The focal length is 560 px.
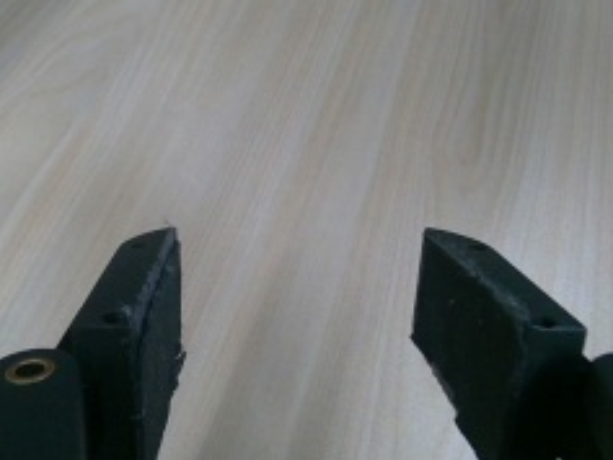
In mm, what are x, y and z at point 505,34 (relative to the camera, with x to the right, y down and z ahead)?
(95, -94, 282)

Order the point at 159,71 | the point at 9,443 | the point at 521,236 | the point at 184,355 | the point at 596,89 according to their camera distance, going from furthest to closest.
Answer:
1. the point at 596,89
2. the point at 159,71
3. the point at 521,236
4. the point at 184,355
5. the point at 9,443

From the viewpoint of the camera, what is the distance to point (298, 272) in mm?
202

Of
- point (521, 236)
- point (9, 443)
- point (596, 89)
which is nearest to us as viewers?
point (9, 443)

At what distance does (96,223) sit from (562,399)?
170mm

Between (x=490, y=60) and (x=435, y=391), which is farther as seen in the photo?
(x=490, y=60)

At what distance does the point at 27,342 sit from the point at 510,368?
0.510 ft

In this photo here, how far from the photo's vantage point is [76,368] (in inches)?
2.61

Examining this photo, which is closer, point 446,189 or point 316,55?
point 446,189

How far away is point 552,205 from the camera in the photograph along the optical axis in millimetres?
230

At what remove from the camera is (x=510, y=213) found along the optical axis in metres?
0.226

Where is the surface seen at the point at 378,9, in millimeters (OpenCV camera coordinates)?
(35, -109, 282)

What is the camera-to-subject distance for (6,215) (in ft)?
0.656

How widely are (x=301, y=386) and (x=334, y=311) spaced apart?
0.029 meters

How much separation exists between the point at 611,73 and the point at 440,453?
0.199m

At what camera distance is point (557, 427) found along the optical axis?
79mm

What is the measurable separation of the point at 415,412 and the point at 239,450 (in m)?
0.057

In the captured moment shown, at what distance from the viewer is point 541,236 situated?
0.222 metres

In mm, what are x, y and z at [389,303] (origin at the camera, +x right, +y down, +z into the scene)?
(28, 26, 200)

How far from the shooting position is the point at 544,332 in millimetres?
76

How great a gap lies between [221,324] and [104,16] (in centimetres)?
16.7

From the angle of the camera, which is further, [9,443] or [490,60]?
[490,60]

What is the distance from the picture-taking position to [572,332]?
75mm
